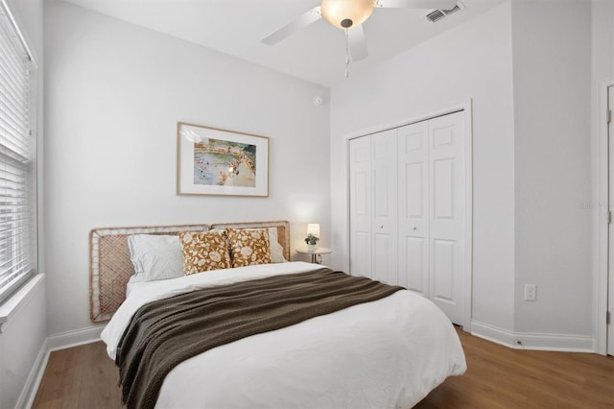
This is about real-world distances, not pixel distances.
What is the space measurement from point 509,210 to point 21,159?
3.60 meters

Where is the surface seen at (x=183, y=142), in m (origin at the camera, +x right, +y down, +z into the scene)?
(-1.24, -0.62, 3.06)

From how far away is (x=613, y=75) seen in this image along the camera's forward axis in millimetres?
2312

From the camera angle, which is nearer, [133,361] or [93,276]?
[133,361]

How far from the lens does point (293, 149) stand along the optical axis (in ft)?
12.9

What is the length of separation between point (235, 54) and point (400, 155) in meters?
2.16

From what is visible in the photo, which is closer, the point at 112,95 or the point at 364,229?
the point at 112,95

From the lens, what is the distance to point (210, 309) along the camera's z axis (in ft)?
5.44

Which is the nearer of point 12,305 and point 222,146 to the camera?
point 12,305

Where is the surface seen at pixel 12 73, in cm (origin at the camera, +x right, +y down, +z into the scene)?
(-176, -78, 181)

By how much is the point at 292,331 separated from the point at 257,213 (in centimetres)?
228

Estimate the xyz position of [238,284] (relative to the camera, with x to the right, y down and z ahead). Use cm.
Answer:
(-49, 58, 218)

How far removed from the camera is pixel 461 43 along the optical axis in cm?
288

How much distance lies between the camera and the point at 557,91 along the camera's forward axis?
248cm

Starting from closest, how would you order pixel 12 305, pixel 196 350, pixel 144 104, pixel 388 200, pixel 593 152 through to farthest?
pixel 196 350
pixel 12 305
pixel 593 152
pixel 144 104
pixel 388 200

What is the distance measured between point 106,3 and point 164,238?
79.9 inches

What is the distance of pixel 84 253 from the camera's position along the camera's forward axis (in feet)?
8.39

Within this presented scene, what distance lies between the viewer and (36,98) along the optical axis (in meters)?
2.16

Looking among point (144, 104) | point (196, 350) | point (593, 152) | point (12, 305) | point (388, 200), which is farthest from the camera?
point (388, 200)

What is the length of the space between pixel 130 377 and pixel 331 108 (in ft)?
12.4

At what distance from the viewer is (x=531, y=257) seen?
2.53 meters

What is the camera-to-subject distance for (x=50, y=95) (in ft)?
7.93

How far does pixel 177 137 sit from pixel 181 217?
796 mm
